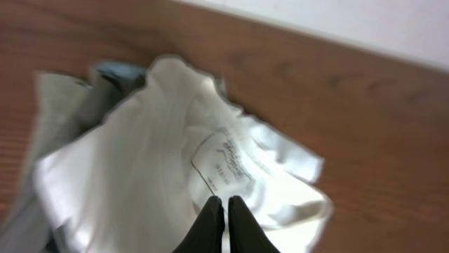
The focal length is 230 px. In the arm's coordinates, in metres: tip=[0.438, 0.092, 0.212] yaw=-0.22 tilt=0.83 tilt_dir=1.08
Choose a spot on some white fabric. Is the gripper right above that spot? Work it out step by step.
White fabric: pixel (177, 147)
Going straight down, the gripper lands at: (190, 206)
Gap right in the image ≈ -0.014 m
Gap up in the image ≈ 0.048 m
Image right, in the arm's axes = (cos(yaw), sin(yaw)) = (cos(-0.22), sin(-0.22)) = (0.976, -0.218)
Image up, in the arm's axes = (-sin(yaw), cos(yaw)) = (0.218, 0.976)
Move = gap right × image right + gap up × image up = -0.014 × (0.976, -0.218) + 0.048 × (0.218, 0.976) = (-0.003, 0.050) m
Goal = tip + move = (0.438, 0.092) + (-0.003, 0.050) = (0.435, 0.142) m
Length of the move = √((-0.003)² + 0.050²) = 0.050 m
Lined up (within 0.02 m)? 0.050 ≥ 0.02, so no
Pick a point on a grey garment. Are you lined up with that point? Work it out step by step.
Grey garment: pixel (75, 102)
Going straight down, the gripper lands at: (190, 206)
Gap right in the image ≈ -0.124 m
Gap up in the image ≈ 0.106 m
Image right, in the arm's axes = (cos(yaw), sin(yaw)) = (cos(-0.22), sin(-0.22)) = (0.976, -0.218)
Image up, in the arm's axes = (-sin(yaw), cos(yaw)) = (0.218, 0.976)
Move = gap right × image right + gap up × image up = -0.124 × (0.976, -0.218) + 0.106 × (0.218, 0.976) = (-0.098, 0.130) m
Goal = tip + move = (0.438, 0.092) + (-0.098, 0.130) = (0.340, 0.222) m
Length of the move = √((-0.098)² + 0.130²) = 0.163 m
Lined up (within 0.02 m)? 0.163 ≥ 0.02, so no
